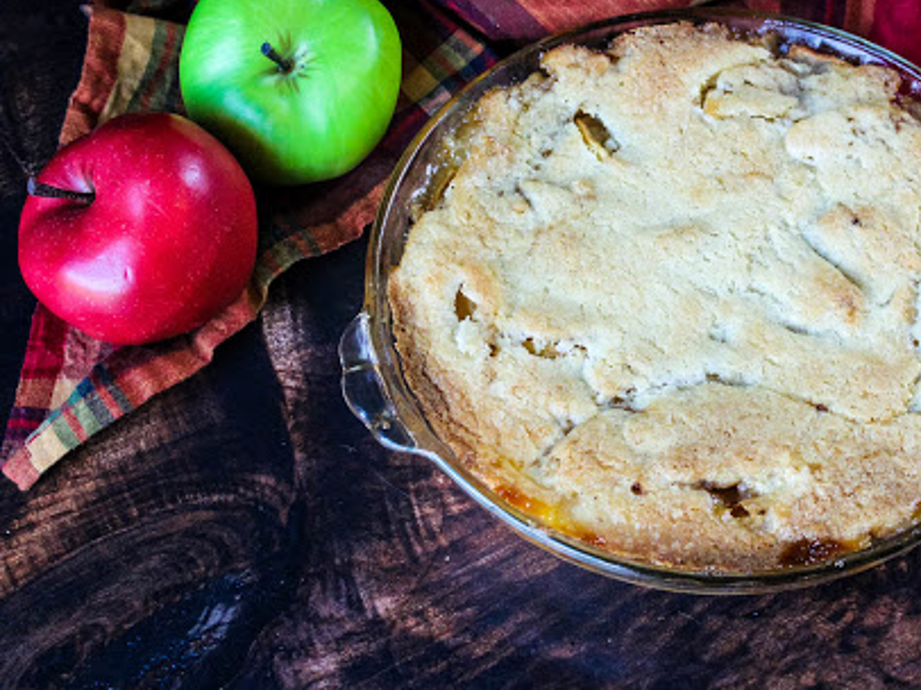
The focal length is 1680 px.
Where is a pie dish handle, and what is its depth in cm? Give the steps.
Location: (370, 386)
Edge pixels: (348, 325), (393, 450)
Size in pixels = √((393 − 348)² + (450 − 325)²) = 133 px
Real size ≈ 4.5 cm
Distance from the camera = focal length × real size / size in pixels = 1680 × 4.5 / 133 = 56.8 cm
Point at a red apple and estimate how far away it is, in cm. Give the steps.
Location: (139, 230)
Edge pixels: (26, 278), (248, 182)
Size in pixels = √((248 − 26)² + (278 − 182)²) = 242 px
Real size ≈ 8.3 cm
Distance from the camera = focal length × real size / size in pixels = 1680 × 8.3 / 242 = 57.6 cm
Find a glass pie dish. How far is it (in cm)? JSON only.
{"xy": [429, 180], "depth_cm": 59.3}
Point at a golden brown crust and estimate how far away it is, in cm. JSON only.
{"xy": [715, 303], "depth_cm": 57.1}
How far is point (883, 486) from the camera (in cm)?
54.1
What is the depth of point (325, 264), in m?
0.63
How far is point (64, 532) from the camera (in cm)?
59.4
